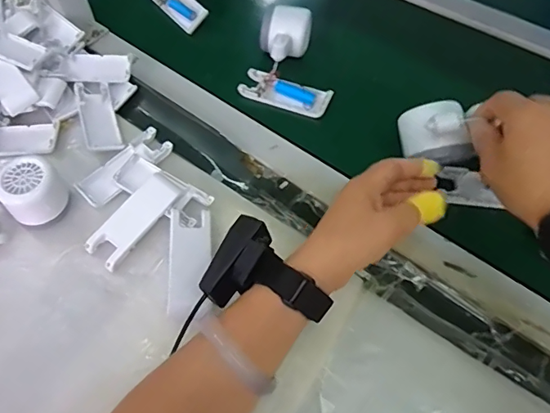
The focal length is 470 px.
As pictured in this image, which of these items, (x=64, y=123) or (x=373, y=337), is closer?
(x=373, y=337)

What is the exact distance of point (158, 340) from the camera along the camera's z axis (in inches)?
15.88

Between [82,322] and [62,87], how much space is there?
278 millimetres

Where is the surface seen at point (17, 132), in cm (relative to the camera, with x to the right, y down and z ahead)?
(-29.4, -8.4, 50.8)

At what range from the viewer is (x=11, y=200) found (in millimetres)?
420

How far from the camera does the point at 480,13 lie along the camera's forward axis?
0.633 metres

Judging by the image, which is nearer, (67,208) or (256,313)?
(256,313)

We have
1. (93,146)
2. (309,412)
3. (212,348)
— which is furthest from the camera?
(93,146)

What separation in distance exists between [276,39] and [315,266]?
31.8 cm

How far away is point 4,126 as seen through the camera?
1.674 feet

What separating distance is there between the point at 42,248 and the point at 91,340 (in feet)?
0.370

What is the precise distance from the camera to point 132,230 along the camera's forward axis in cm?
44.6

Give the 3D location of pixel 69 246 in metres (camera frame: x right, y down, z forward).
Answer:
(-0.203, 0.039, 0.450)

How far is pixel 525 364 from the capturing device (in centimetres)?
41.1

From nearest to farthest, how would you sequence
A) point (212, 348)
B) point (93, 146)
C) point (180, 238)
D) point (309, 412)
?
1. point (212, 348)
2. point (309, 412)
3. point (180, 238)
4. point (93, 146)

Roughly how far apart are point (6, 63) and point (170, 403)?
43.3 centimetres

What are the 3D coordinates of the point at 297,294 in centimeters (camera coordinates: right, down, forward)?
(1.5, 6.3, 34.7)

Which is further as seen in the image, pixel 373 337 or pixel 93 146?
pixel 93 146

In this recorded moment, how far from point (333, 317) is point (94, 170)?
28.7 cm

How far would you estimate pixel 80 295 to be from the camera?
0.427 meters

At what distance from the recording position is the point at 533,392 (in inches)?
15.52

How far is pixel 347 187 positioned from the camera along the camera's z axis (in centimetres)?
38.4

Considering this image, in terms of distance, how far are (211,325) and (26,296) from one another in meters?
0.202
